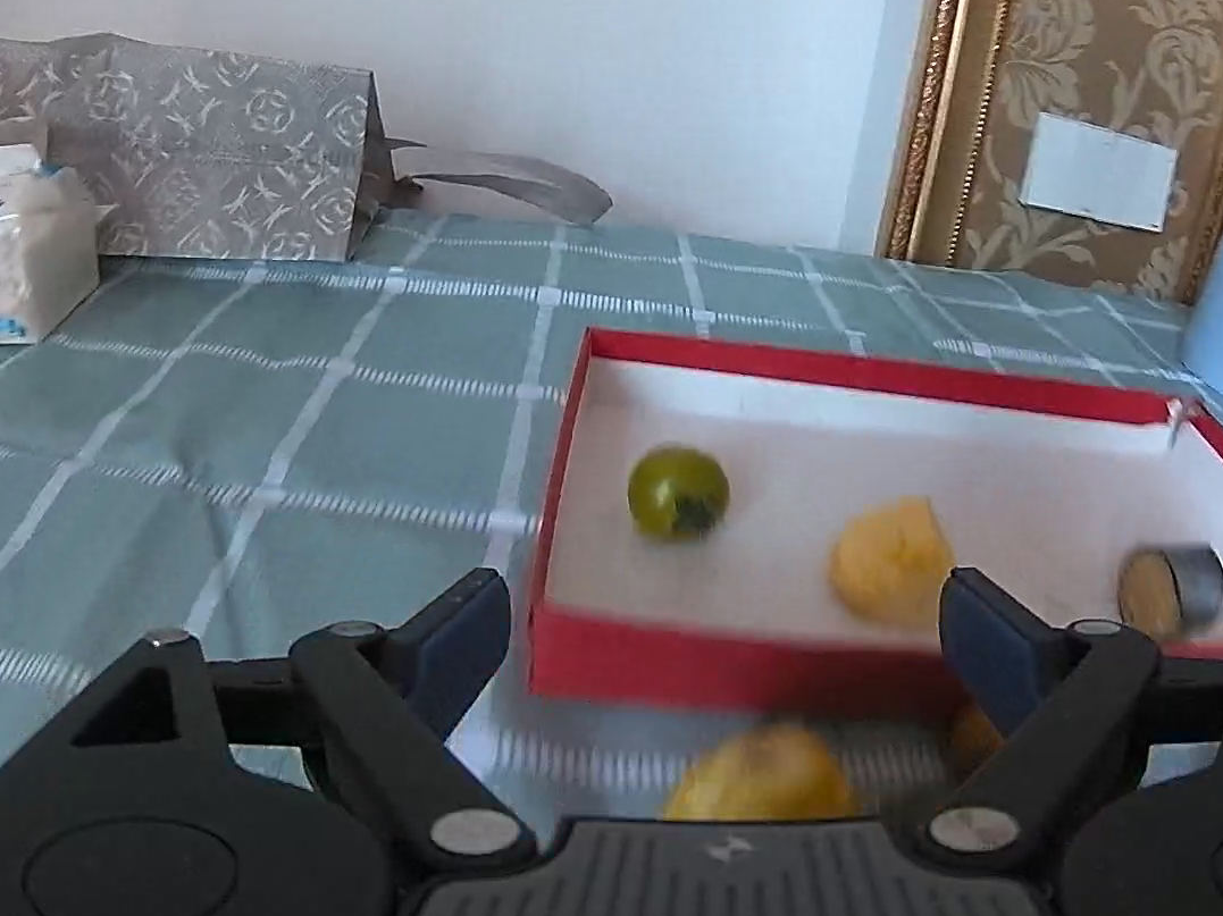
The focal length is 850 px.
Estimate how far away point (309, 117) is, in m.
0.44
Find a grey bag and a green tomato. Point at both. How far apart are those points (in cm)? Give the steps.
Grey bag: at (209, 153), depth ≈ 42.8 cm
Green tomato: at (676, 486), depth ≈ 27.6 cm
Offset in the image plane ≈ 33.9 cm
Depth offset = 42.8 - 27.6 = 15.2 cm
Distance = √(offset in the image plane² + depth offset²) = √(33.9² + 15.2²) = 37.2 cm
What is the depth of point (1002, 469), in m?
0.38
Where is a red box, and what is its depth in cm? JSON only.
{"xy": [1061, 476], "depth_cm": 37.8}
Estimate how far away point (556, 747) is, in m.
0.20
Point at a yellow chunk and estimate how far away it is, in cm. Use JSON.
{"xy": [890, 557], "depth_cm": 26.6}
